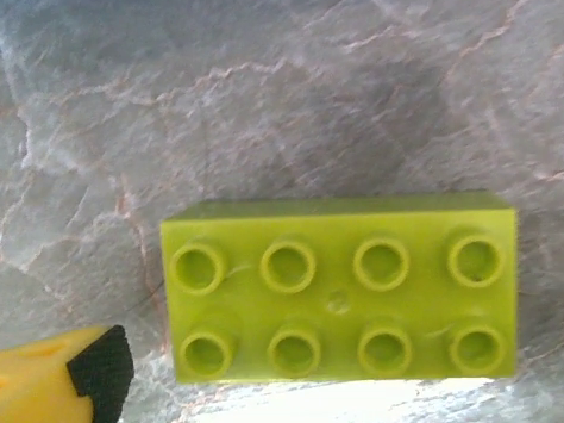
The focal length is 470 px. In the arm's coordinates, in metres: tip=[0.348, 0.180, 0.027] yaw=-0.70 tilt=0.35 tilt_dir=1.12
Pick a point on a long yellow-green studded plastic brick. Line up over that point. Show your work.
Long yellow-green studded plastic brick: pixel (362, 287)
Where the gripper would land: (354, 348)
Offset right in the image: about 0.002 m
Offset up in the image: about 0.016 m
Image right, in the arm's axes = (cos(yaw), sin(yaw)) = (cos(-0.70), sin(-0.70)) = (0.765, -0.644)
Image up, in the arm's axes = (-sin(yaw), cos(yaw)) = (0.644, 0.765)
Move = offset right * image right + offset up * image up = 0.002 * (0.765, -0.644) + 0.016 * (0.644, 0.765) = (0.012, 0.011) m
New position = tip + move = (0.348, 0.180) + (0.012, 0.011) = (0.360, 0.191) m
Length of the move = sqrt(0.012^2 + 0.011^2) = 0.016 m
Lined up to begin with (within 0.02 m)? 0.016 < 0.02, so yes
